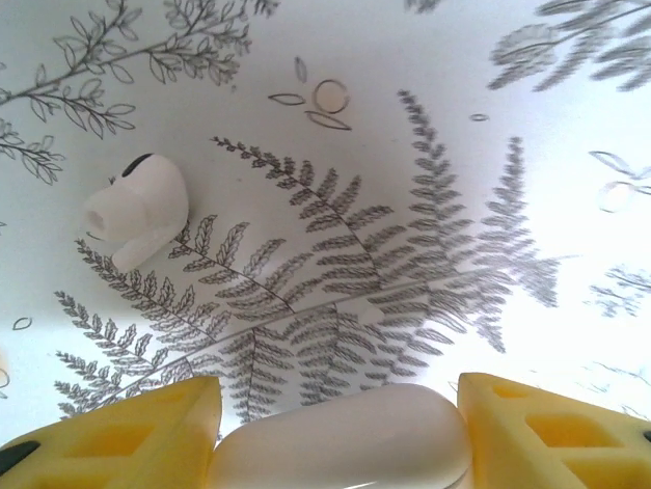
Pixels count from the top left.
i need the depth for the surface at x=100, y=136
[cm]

9.3 cm.

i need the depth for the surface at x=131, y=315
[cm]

11.3 cm.

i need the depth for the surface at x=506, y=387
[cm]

7.8 cm.

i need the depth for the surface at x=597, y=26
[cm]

8.3 cm.

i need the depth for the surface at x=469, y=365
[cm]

11.8 cm.

